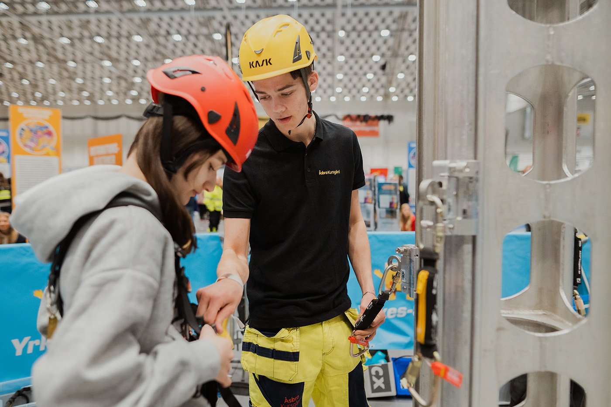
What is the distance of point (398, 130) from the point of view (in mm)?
16969

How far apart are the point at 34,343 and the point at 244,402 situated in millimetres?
1674

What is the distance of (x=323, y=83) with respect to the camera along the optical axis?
44.7 feet

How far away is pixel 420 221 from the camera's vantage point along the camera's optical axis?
87cm

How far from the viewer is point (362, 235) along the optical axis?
1759 millimetres

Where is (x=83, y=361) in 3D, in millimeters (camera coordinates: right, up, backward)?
(-371, -265, -667)

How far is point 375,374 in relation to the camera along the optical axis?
3.40 metres

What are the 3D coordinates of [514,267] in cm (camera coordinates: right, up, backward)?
(177, -54, -337)

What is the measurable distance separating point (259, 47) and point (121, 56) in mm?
11833

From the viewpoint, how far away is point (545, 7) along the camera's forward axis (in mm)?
938

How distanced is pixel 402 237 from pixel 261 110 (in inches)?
551

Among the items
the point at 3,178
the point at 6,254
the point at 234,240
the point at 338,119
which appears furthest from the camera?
the point at 338,119

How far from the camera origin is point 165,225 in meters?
0.98

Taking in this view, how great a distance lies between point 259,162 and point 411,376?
3.20 ft

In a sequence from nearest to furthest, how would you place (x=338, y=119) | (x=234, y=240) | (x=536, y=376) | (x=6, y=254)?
1. (x=536, y=376)
2. (x=234, y=240)
3. (x=6, y=254)
4. (x=338, y=119)

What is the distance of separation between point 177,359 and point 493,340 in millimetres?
647

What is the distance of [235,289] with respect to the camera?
123cm

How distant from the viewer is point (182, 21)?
925 centimetres

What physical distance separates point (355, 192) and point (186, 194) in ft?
2.99

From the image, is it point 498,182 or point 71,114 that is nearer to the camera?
point 498,182

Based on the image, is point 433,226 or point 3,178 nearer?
point 433,226

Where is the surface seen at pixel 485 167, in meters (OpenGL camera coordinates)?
(0.37, 0.07, -0.81)

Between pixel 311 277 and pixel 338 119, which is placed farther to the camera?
pixel 338 119
